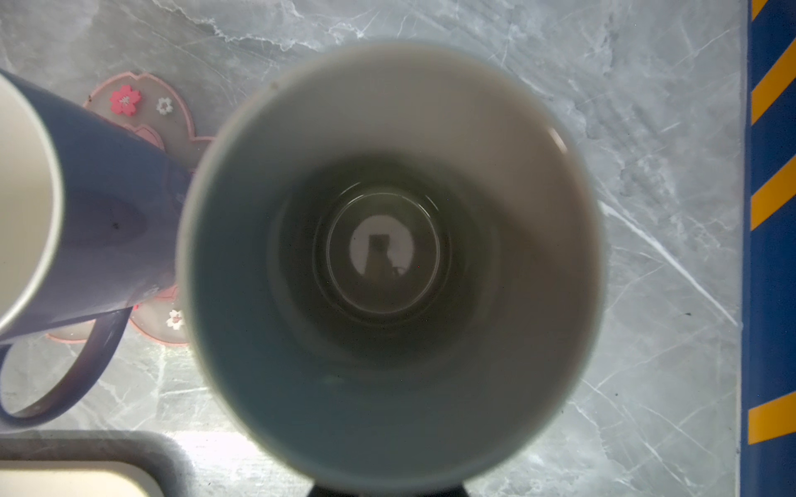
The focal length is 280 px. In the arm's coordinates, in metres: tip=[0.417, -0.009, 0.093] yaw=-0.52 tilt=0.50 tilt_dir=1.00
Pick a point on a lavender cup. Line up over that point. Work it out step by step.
Lavender cup: pixel (98, 224)
Spot straight below the gripper: (381, 331)
Offset right in the image: about -0.094 m
Offset up in the image: about 0.056 m
Image right, in the arm's axes = (cos(yaw), sin(yaw)) = (cos(-0.52), sin(-0.52)) = (0.868, -0.497)
Image up, in the arm's axes = (-sin(yaw), cos(yaw)) = (0.497, 0.868)
Move = offset right * image right + offset up * image up = -0.094 * (0.868, -0.497) + 0.056 * (0.497, 0.868) = (-0.054, 0.095) m
New position = tip + move = (0.417, -0.009) + (-0.054, 0.095) = (0.363, 0.086) m
Distance to move = sqrt((-0.054)^2 + 0.095^2) = 0.109 m
Lined up before the move (within 0.02 m)? 0.109 >= 0.02, so no
